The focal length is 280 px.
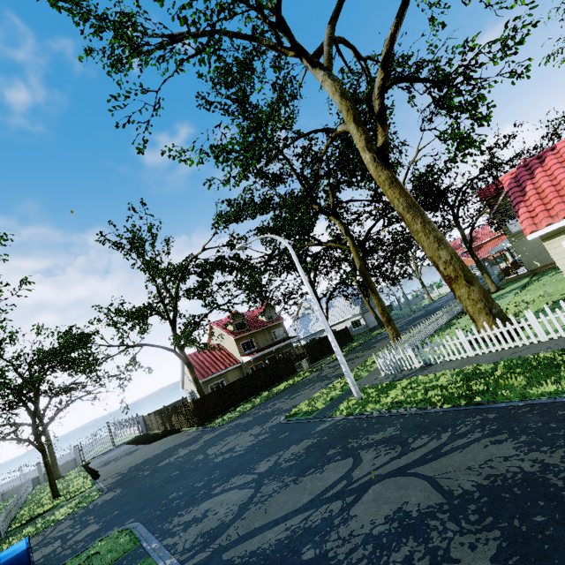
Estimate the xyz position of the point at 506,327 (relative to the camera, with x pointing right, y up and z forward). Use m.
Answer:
(8.00, -1.62, 10.09)

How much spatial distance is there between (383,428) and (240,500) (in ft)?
15.1

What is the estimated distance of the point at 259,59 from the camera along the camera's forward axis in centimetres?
2181

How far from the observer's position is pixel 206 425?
2283cm

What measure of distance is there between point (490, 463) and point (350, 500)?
2766 millimetres

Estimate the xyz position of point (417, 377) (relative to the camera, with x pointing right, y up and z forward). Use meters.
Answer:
(5.46, -3.85, 11.45)

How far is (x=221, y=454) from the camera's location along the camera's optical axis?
13.2m

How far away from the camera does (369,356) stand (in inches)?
869

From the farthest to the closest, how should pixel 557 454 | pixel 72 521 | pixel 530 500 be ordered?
pixel 72 521, pixel 557 454, pixel 530 500

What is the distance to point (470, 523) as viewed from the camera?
13.6ft

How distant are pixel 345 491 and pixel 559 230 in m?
13.4

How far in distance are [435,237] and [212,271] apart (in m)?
21.4

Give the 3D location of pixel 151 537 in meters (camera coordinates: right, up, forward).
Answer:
(-3.74, -7.27, 8.06)

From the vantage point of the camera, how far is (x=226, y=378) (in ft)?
106

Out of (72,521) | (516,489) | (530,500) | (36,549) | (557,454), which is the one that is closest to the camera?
(530,500)

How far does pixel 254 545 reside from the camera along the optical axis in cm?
579

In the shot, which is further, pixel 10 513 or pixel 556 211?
pixel 10 513

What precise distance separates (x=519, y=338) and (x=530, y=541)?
919 centimetres

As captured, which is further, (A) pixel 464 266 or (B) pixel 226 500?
(A) pixel 464 266

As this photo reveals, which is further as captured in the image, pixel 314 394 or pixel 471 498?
pixel 314 394

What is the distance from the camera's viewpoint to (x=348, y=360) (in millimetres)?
24375

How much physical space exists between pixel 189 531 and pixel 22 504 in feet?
84.9

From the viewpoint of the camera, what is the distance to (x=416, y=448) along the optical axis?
6723 millimetres
